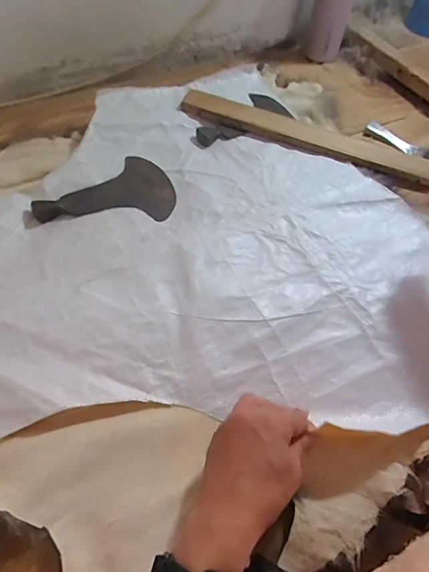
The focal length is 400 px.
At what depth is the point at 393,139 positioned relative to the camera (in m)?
0.61

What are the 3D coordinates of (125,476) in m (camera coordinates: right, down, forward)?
(-0.072, 0.153, 0.320)

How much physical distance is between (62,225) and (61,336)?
16.0 cm

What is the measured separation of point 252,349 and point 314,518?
14.9cm

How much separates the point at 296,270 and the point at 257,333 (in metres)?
0.09

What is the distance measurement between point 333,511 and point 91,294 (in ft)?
0.96

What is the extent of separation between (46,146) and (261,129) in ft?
0.99

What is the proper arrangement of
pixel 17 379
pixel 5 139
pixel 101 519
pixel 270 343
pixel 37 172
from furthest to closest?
pixel 5 139
pixel 37 172
pixel 270 343
pixel 17 379
pixel 101 519

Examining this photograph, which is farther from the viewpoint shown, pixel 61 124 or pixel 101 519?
pixel 61 124

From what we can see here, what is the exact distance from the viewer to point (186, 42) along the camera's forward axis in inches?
26.47

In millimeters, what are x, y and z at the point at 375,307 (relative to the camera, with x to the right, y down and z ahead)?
(170, 23, 420)

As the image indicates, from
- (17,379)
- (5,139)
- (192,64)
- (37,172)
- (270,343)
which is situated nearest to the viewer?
(17,379)

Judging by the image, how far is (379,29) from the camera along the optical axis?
0.73 metres

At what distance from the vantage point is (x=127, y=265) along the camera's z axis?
1.411 ft

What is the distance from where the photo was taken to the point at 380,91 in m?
0.69

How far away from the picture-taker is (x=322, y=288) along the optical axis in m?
0.43

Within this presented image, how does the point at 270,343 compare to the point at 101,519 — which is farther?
the point at 270,343

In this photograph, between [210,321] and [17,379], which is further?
[210,321]

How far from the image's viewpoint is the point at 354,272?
0.44m

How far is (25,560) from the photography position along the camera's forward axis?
0.30 meters

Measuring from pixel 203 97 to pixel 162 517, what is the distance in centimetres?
55.2

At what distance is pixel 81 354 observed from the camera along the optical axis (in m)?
0.37

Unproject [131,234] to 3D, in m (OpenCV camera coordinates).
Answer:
(-0.096, -0.060, 0.464)
